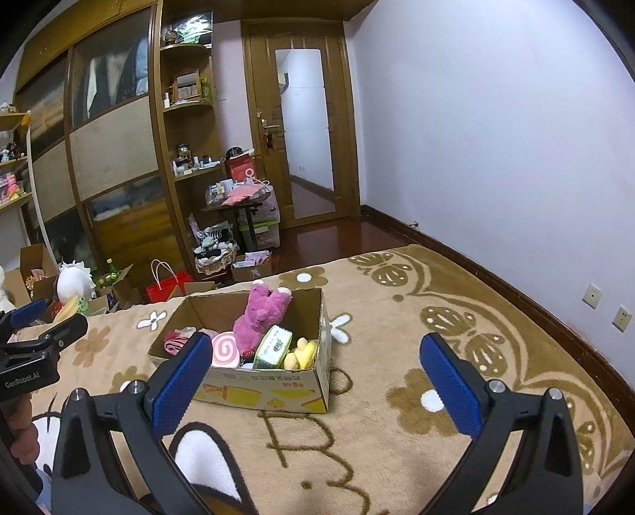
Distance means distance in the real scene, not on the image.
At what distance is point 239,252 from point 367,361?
145.0 cm

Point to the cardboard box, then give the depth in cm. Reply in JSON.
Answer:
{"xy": [254, 391], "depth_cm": 25.9}

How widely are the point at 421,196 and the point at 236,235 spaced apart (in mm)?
1319

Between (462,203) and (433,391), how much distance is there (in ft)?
4.121

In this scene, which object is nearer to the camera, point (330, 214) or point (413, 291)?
point (413, 291)

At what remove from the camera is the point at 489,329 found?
1.203 ft

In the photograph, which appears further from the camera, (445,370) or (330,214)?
(330,214)

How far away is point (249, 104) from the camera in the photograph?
164.1 centimetres

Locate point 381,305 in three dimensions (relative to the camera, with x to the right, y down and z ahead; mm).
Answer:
(125, 93, 463)

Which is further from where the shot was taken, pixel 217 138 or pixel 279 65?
pixel 279 65

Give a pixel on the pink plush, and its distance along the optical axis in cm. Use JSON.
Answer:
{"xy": [262, 318], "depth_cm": 31.4}

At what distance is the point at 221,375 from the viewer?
246 mm

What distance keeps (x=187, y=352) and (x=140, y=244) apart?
5.526 ft

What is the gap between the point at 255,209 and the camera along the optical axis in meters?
1.397

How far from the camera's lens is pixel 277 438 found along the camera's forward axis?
0.256 metres

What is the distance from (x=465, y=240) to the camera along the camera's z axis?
1.263 metres

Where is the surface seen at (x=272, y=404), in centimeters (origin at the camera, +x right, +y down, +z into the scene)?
(-5.9, 19.2, 27.6)

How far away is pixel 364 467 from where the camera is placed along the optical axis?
20.9cm

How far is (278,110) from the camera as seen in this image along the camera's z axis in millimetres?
1752
